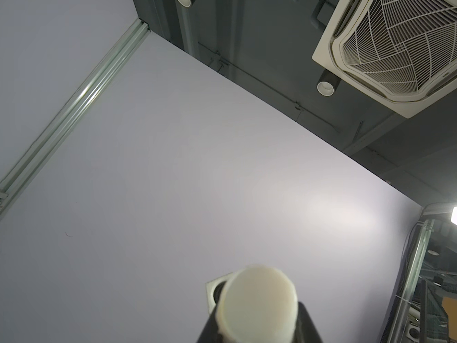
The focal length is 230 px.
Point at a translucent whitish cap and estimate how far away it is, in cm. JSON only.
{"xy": [258, 303], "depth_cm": 7.3}
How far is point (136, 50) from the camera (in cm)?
68.2
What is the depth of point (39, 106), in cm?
53.6
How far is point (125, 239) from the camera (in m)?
0.575
